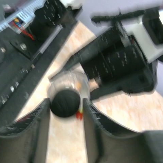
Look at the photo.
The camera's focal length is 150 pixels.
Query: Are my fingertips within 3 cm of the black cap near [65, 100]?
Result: Yep.
